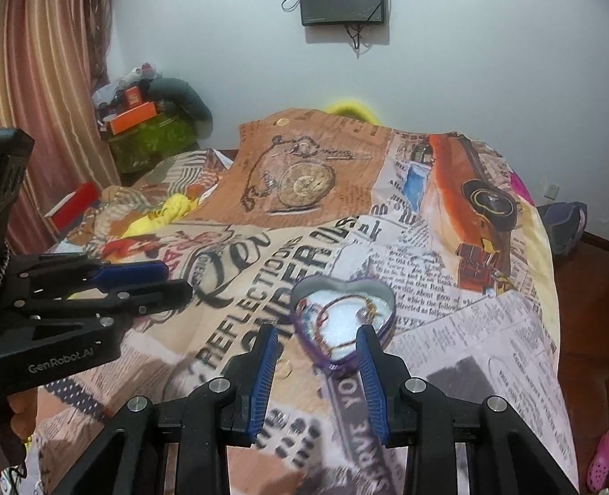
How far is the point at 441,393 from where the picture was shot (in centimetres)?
6.7

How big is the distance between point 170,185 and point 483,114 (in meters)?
1.464

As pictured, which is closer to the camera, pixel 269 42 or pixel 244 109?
pixel 269 42

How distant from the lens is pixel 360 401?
0.198m

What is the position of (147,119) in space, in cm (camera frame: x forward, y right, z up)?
(126.0, -88.6, 73.4)

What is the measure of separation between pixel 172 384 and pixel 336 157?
55.8 cm

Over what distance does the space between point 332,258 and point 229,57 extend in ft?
5.051

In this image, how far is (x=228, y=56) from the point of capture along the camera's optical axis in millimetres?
1278

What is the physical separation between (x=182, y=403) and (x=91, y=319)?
0.064 m

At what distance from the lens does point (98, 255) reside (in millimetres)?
663

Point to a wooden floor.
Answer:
[591,292]

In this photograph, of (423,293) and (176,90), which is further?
(176,90)

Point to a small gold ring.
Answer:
(283, 369)

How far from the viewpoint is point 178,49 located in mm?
1302

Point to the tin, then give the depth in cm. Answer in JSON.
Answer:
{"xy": [345, 285], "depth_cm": 27.1}

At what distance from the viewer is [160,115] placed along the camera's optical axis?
52.41 inches

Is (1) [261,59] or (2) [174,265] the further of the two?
(1) [261,59]

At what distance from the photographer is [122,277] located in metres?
0.148

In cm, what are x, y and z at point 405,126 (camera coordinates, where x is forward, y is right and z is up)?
(126.4, 51.4, 63.0)

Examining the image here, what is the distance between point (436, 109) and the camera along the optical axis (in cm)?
113.6
